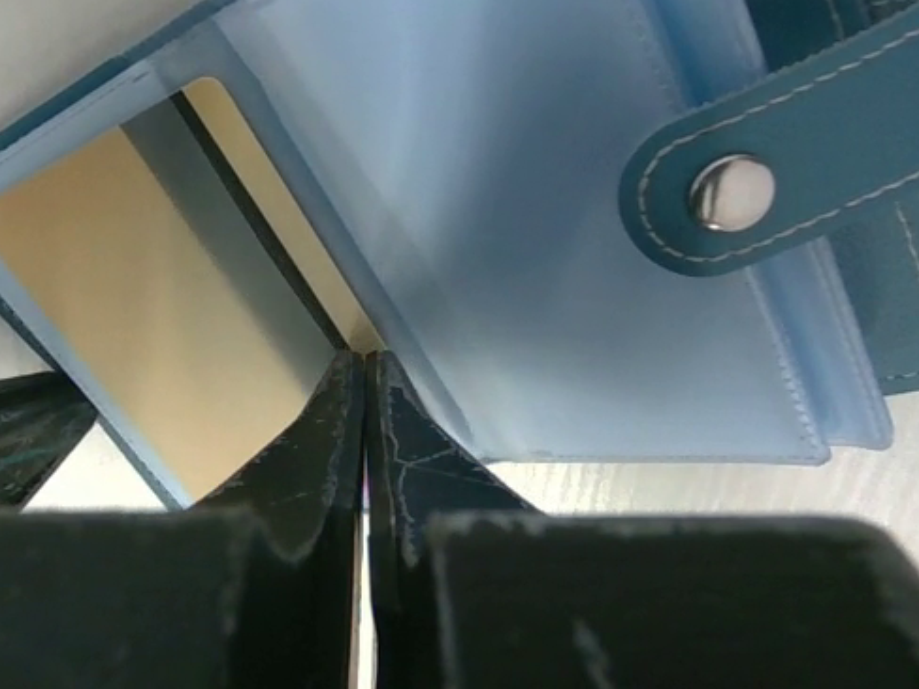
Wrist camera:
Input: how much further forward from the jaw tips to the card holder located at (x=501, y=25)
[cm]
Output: 1.8 cm.
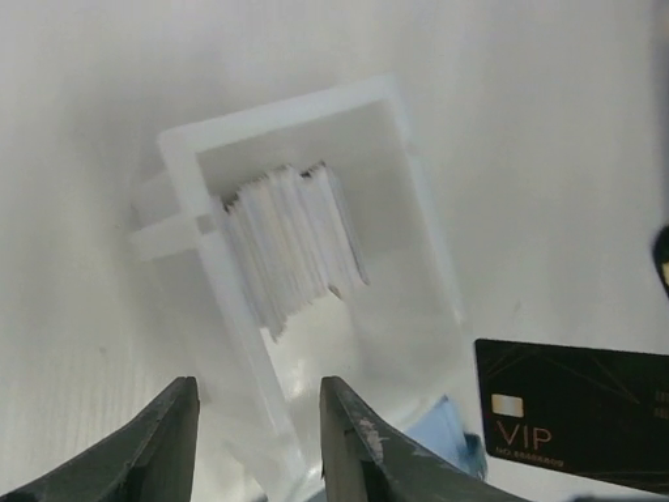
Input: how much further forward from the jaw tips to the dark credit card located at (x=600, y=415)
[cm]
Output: 1.4 cm.
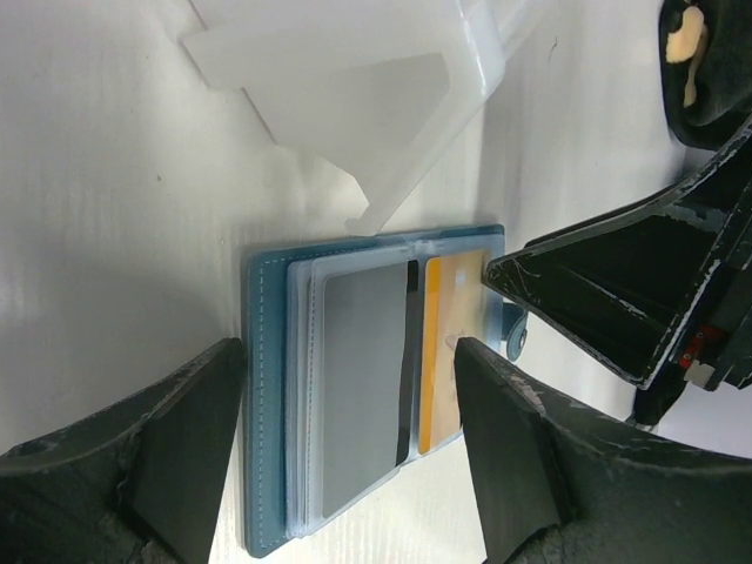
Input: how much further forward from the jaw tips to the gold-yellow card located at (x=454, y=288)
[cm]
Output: 5.5 cm.
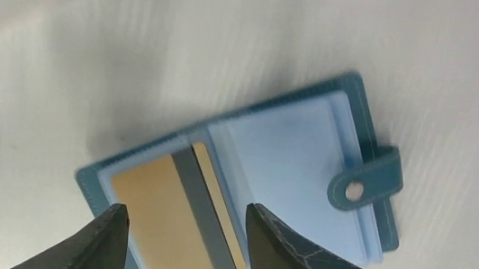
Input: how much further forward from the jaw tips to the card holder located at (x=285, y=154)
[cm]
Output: 5.1 cm.
